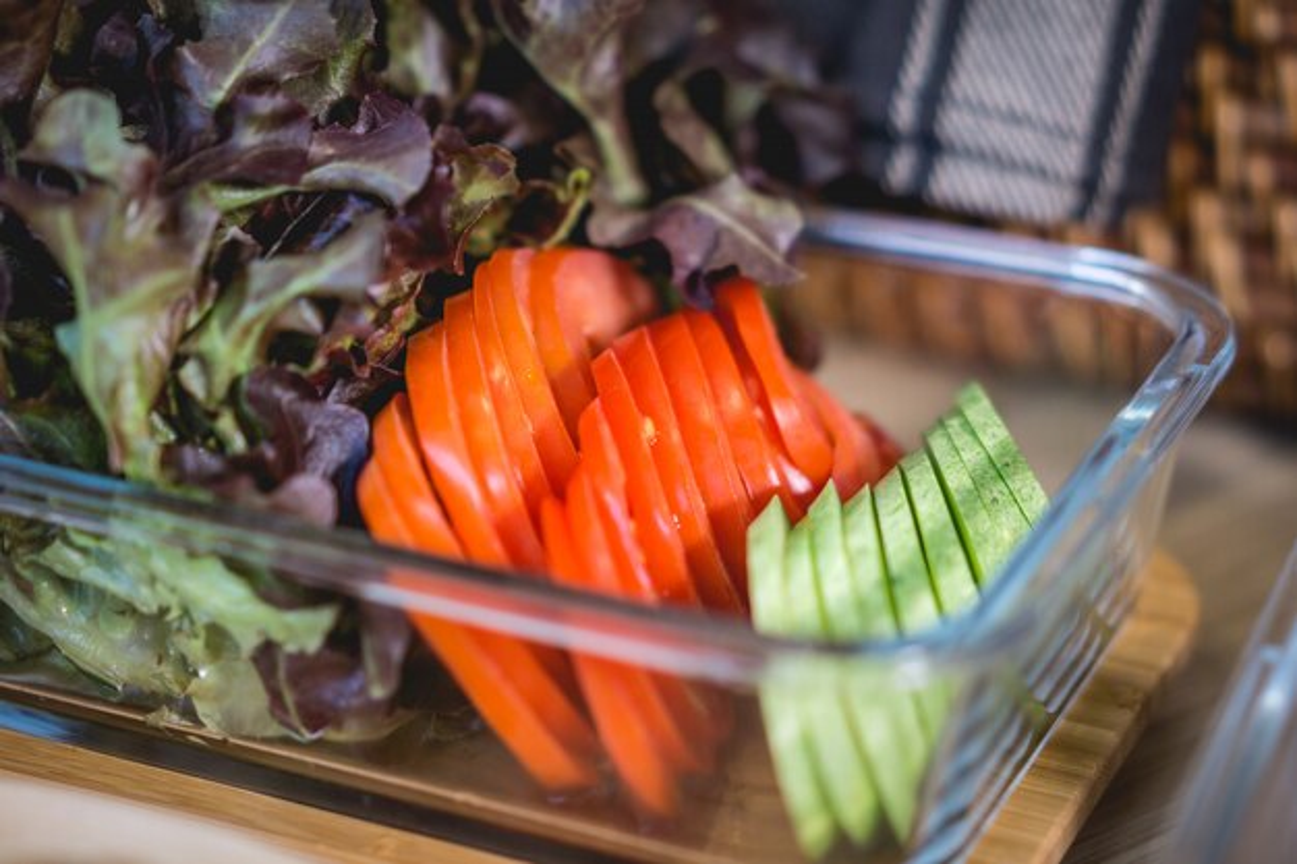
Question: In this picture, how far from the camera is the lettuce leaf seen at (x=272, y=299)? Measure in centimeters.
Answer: About 31.4 centimeters.

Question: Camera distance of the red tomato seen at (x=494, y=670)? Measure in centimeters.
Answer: About 29.9 centimeters.

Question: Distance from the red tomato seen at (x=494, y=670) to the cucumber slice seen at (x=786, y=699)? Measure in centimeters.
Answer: About 4.1 centimeters.

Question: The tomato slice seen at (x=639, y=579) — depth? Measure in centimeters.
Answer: About 30.7 centimeters.

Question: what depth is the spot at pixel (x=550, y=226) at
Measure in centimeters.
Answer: About 37.2 centimeters.

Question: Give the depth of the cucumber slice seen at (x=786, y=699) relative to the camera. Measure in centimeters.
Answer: About 27.9 centimeters.

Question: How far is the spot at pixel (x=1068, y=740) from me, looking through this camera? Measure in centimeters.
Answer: About 33.7 centimeters.

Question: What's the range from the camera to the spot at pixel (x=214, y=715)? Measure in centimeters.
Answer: About 32.4 centimeters.

